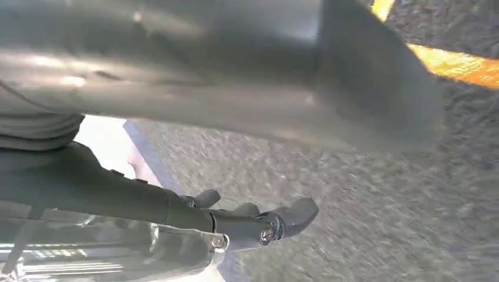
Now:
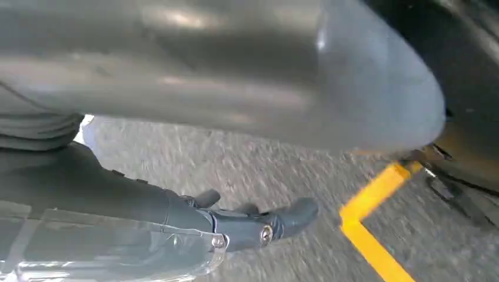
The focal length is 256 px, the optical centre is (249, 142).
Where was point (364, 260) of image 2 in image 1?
out of view
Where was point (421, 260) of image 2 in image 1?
out of view
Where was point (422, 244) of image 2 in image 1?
out of view
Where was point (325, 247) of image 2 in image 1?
[455, 137]
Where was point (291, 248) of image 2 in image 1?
[408, 155]
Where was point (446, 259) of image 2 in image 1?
out of view
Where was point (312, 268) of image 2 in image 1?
[445, 166]
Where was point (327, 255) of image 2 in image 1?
[461, 145]
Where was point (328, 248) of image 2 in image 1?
[459, 137]
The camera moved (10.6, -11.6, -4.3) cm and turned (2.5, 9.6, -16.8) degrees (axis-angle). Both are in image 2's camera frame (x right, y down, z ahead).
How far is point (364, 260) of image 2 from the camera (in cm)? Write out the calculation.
Same point in image 1: out of view, so can't triangulate
Depth ≈ 48.4 cm
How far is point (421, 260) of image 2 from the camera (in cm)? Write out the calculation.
Same point in image 1: out of view, so can't triangulate
Depth ≈ 43.6 cm
